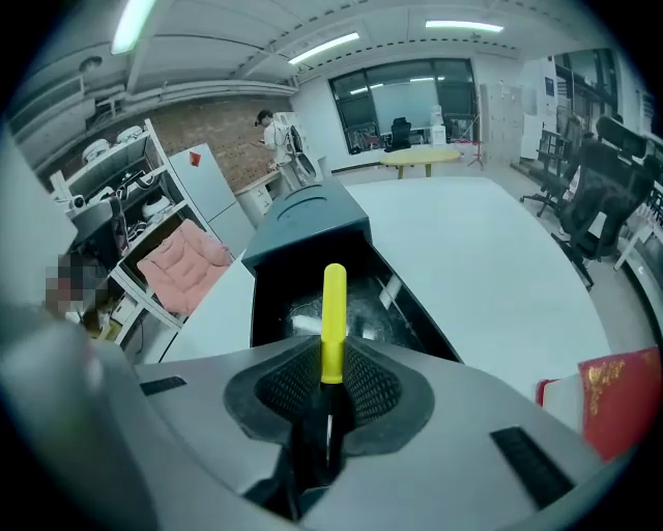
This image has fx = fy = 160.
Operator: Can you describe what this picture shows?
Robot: A gripper holds a yellow-handled object over a dark box on a white table, in a room with office chairs, shelves, a round yellow table and a person standing in the background.
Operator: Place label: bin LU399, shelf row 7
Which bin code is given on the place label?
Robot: The bin code is LU399.
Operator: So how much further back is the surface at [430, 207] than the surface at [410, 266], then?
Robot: 87 mm
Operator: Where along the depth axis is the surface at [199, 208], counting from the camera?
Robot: 1433 mm
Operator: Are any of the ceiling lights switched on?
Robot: Yes, they are lit.
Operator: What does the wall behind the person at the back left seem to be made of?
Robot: Brick
